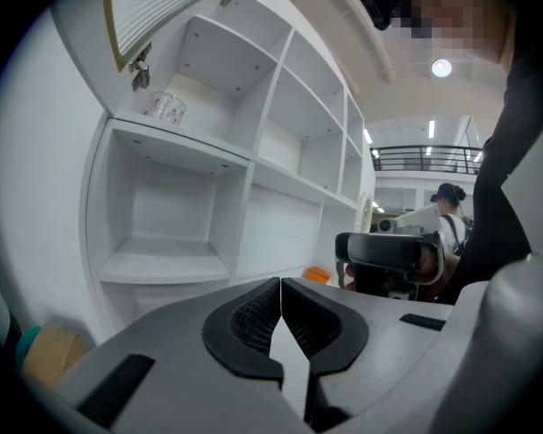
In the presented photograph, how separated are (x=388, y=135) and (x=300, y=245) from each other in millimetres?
4784

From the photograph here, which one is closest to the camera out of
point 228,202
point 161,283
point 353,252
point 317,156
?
point 353,252

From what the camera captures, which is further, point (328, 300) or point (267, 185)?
point (267, 185)

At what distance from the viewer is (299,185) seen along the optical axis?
415 millimetres

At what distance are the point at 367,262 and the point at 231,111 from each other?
59.7 cm

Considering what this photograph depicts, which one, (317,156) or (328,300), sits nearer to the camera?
(328,300)

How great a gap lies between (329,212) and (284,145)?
501 mm

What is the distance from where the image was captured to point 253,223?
1.899 ft

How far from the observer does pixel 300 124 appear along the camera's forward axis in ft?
1.724

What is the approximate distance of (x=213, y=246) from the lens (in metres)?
0.386

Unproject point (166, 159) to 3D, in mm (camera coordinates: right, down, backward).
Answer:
(-264, -142, -276)

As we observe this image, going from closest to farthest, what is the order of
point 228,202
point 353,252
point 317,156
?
point 353,252
point 228,202
point 317,156

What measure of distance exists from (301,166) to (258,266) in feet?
1.795

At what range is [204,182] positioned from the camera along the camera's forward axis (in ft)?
1.348

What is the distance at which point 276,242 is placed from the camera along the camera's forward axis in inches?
26.52

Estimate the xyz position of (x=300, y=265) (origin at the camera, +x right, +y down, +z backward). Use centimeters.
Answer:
(18.2, 31.0, -82.0)

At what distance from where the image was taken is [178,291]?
15.75 inches

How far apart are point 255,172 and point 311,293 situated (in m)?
0.329

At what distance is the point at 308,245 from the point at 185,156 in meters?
0.793

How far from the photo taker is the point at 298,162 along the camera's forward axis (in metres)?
0.675

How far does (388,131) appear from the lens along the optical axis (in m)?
2.870

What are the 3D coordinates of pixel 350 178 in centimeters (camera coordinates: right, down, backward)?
(47.6, -23.4, -72.4)

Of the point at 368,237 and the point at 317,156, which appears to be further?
the point at 317,156
